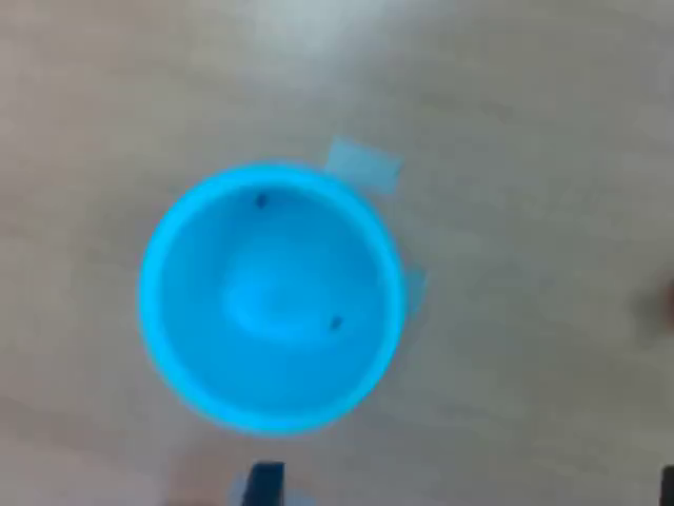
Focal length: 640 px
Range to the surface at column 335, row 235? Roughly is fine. 30 cm
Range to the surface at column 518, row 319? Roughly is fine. 30 cm
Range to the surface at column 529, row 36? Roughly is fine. 28 cm
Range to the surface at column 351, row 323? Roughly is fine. 30 cm
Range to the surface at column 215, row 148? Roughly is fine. 30 cm
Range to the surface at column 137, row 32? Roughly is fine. 29 cm
